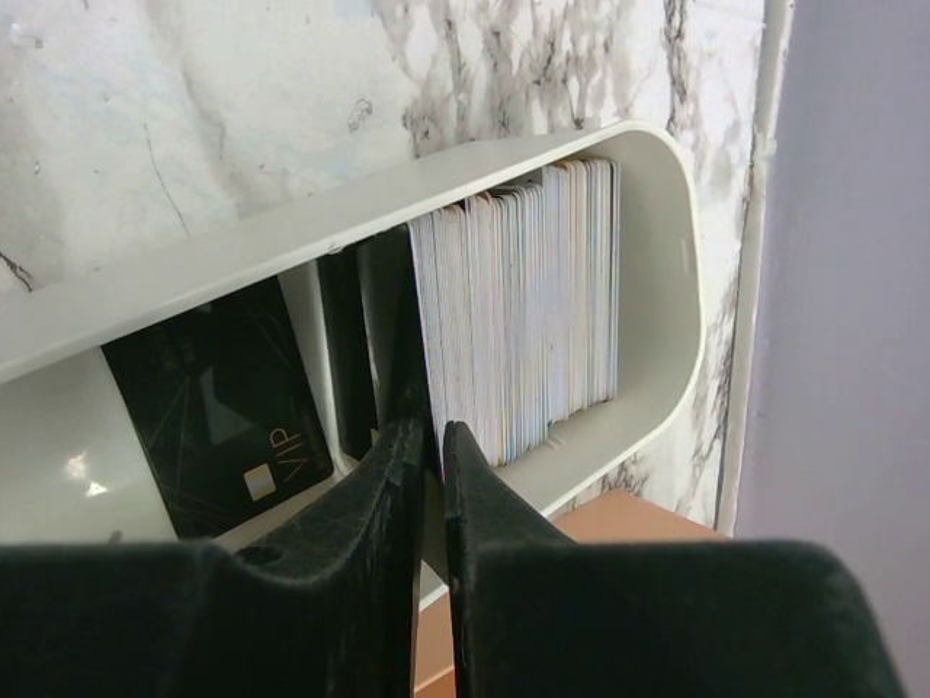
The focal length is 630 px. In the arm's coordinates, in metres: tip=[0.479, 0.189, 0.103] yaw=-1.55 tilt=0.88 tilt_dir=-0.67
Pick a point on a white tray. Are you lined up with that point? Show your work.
White tray: pixel (0, 362)
Where the gripper would land if lowered vertically: (293, 365)
Offset right in the picture ≈ -0.080 m
Offset up in the picture ≈ 0.029 m
Picture right, in the arm's axes = (cos(yaw), sin(yaw)) = (cos(-1.55), sin(-1.55)) = (0.021, -1.000)
Picture up, in the arm's axes = (-sin(yaw), cos(yaw)) = (1.000, 0.021)
Move = offset right · picture right + offset up · picture up = -0.080 · (0.021, -1.000) + 0.029 · (1.000, 0.021) = (0.027, 0.081) m
New position = tip + move = (0.479, 0.189) + (0.027, 0.081) = (0.506, 0.270) m
Distance to move = √(0.027² + 0.081²) = 0.085 m
Lined up (within 0.02 m)? 0.085 ≥ 0.02, so no
